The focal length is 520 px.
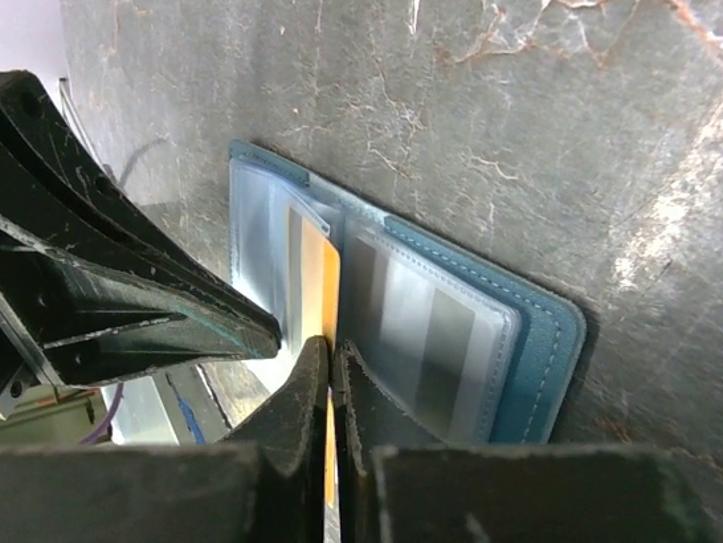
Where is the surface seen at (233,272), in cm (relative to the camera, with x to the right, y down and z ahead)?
(-5.6, 0.0, 22.6)

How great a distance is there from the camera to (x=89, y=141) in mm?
542

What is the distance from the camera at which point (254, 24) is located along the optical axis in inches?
7.26

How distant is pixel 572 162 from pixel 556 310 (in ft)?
0.09

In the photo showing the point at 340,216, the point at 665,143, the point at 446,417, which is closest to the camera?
the point at 665,143

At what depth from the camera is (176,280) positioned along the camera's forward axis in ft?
0.56

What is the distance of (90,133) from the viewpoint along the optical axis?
525 millimetres

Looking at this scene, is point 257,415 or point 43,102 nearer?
point 257,415

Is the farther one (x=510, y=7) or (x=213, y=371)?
(x=213, y=371)

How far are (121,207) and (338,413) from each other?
0.12 metres

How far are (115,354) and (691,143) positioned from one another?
18.8cm

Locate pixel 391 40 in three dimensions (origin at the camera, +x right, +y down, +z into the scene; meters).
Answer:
(0.007, -0.056, 0.128)

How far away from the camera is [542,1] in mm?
94

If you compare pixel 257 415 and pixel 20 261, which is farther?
pixel 20 261

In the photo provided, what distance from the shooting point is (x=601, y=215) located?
0.300ft

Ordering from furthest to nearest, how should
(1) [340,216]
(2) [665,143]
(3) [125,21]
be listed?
1. (3) [125,21]
2. (1) [340,216]
3. (2) [665,143]

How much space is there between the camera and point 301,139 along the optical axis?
17.1 cm

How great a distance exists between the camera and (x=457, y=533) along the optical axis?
0.03 m

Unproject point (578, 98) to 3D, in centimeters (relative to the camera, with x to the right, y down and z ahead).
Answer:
(3.7, -3.0, 9.1)

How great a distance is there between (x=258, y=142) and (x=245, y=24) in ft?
0.14

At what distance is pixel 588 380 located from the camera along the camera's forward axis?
0.10 meters

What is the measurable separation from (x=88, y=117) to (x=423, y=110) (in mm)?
511
